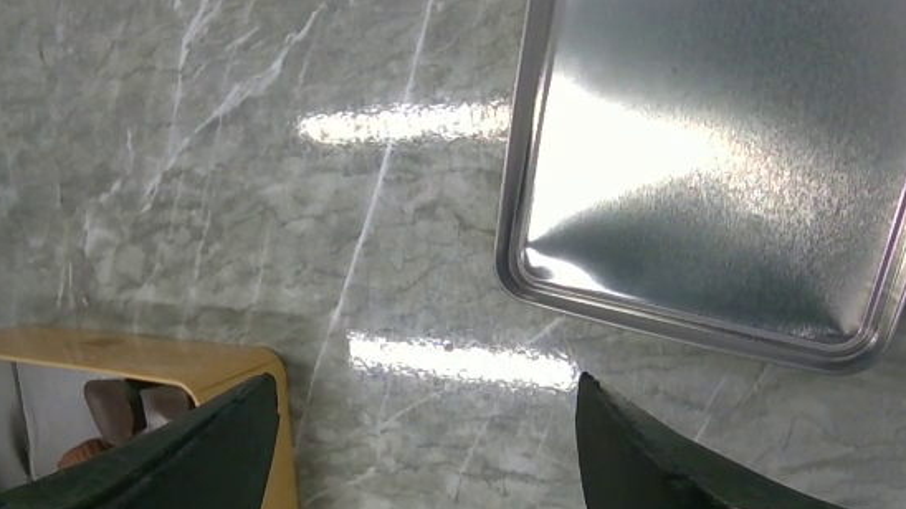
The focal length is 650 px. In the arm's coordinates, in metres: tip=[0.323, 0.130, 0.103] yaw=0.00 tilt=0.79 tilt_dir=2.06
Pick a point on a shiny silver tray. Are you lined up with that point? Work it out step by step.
Shiny silver tray: at (736, 124)
Spot straight below the gripper: (544, 318)
Error right in the image ≈ 0.058 m
Error up in the image ≈ 0.064 m
Image right, in the arm's axes = (cos(yaw), sin(yaw)) = (cos(0.00), sin(0.00)) = (1.000, 0.000)
Image up, in the arm's axes = (-sin(yaw), cos(yaw)) = (0.000, 1.000)
Move = error right * image right + error up * image up = 0.058 * (1.000, 0.000) + 0.064 * (0.000, 1.000) = (0.058, 0.064) m
New position = tip + move = (0.323, 0.130) + (0.058, 0.064) = (0.381, 0.194) m
Length of the move = sqrt(0.058^2 + 0.064^2) = 0.086 m
Lined up (within 0.02 m)? 0.086 >= 0.02, so no
